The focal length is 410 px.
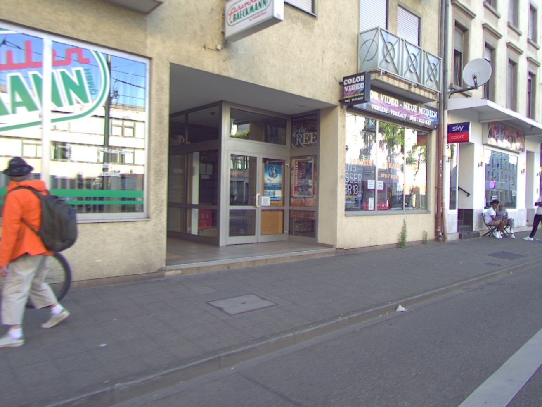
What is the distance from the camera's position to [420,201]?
12289 mm

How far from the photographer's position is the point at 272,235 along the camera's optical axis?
9788 mm

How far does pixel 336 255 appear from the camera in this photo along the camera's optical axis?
8691 mm

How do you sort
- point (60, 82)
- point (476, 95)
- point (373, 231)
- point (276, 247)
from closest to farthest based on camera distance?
point (60, 82), point (276, 247), point (373, 231), point (476, 95)

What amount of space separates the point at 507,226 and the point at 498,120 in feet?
12.8

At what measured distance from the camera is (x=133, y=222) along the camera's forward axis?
5854 millimetres

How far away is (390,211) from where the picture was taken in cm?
1045

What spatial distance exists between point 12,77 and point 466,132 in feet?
37.6

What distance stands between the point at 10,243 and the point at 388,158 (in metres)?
9.54

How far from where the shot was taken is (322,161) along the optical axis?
370 inches

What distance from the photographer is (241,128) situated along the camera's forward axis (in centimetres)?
1234

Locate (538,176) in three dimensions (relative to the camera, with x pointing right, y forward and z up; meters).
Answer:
(11.95, 18.72, 1.15)

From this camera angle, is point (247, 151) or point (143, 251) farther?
point (247, 151)

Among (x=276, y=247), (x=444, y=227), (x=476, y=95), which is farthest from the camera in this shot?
(x=476, y=95)

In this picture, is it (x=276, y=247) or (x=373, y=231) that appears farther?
(x=373, y=231)

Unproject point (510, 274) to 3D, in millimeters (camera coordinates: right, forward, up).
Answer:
(4819, 8468, -1378)

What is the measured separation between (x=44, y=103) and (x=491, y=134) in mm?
14136

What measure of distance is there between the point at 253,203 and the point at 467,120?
7161 mm

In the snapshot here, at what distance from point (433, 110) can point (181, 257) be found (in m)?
8.36

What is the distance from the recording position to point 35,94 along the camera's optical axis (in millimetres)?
5005

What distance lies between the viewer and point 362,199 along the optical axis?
34.2ft

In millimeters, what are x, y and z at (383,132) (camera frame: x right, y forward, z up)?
(3011, 11021, 1821)
